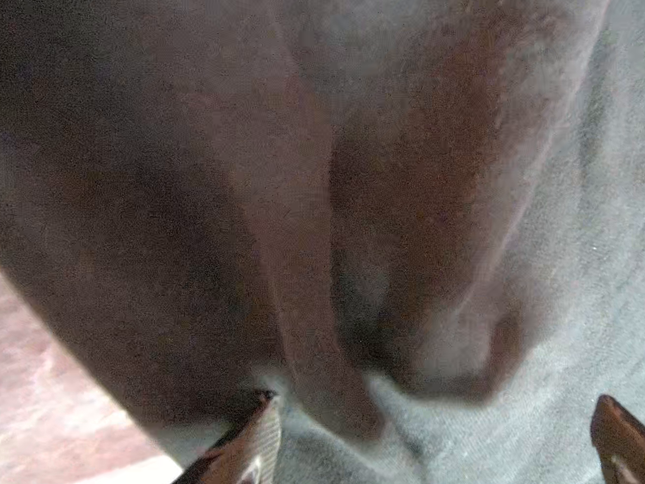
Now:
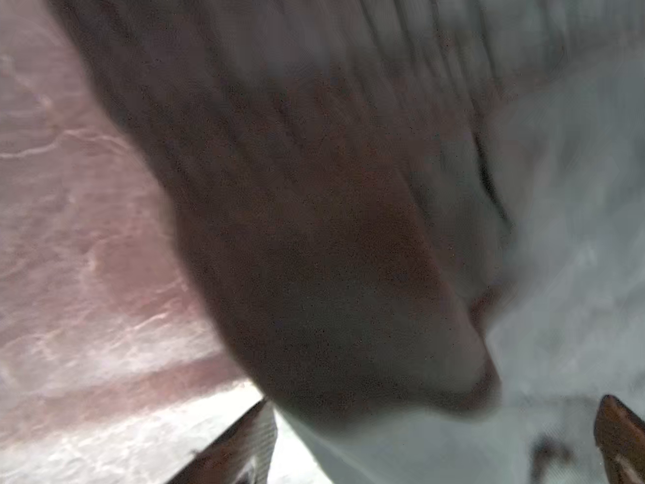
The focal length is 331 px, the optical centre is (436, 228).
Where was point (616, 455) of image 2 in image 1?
on the gripper
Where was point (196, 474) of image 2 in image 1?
on the gripper
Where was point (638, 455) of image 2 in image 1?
on the gripper
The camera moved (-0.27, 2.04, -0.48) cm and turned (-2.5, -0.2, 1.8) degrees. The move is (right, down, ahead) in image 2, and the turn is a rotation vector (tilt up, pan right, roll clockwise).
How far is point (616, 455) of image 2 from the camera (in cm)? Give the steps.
Same point in image 1: it moves with the camera, so can't triangulate
Depth by eye: about 8.4 cm
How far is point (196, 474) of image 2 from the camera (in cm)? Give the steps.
Same point in image 1: it moves with the camera, so can't triangulate
Depth by eye: about 6.8 cm
